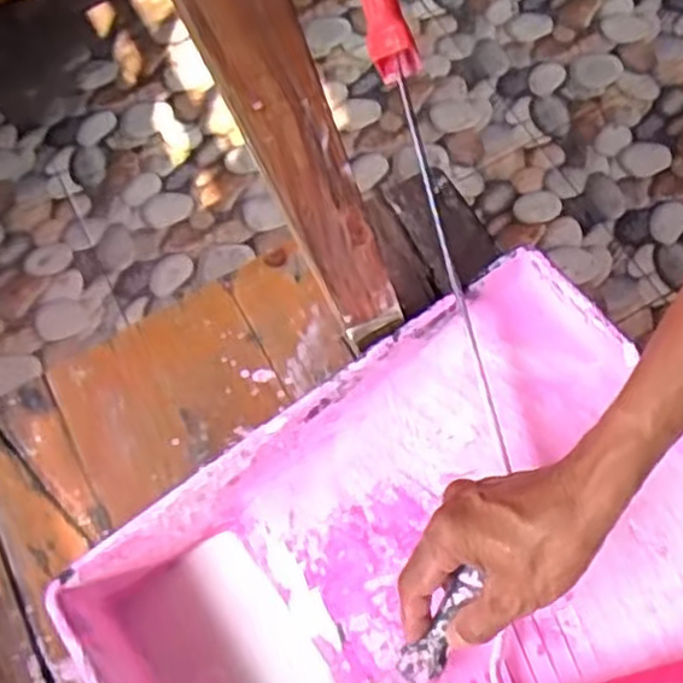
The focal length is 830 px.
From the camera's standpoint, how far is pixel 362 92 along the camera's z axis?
169.7 centimetres

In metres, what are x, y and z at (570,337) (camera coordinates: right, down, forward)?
(0.152, -0.003, 0.533)

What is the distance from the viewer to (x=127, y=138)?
176.1 cm

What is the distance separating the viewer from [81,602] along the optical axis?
511mm

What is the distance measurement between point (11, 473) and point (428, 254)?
1.084 feet

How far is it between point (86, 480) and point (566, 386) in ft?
1.103

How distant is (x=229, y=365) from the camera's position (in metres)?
0.632

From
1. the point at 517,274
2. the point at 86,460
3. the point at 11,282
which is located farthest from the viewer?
the point at 11,282

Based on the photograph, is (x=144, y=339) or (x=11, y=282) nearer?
(x=144, y=339)

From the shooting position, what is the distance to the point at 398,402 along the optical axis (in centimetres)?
54.7

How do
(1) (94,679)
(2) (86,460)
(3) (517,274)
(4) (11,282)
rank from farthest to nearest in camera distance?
(4) (11,282) → (2) (86,460) → (3) (517,274) → (1) (94,679)

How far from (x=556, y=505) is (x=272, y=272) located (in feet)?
1.117

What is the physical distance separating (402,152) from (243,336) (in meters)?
1.069

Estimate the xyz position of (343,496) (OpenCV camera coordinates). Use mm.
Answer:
(5, 97, 536)

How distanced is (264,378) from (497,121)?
1.135 meters

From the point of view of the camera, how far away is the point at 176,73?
5.968 feet

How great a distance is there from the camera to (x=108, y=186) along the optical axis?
1.727 meters

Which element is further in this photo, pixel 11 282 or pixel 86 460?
pixel 11 282

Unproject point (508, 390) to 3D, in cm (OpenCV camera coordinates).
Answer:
(10.9, 3.1, 52.4)

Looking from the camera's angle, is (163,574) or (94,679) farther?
(163,574)

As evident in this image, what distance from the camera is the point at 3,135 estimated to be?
6.014 ft

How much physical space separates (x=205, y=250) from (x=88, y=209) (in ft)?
0.893

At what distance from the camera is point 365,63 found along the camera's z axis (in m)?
1.729
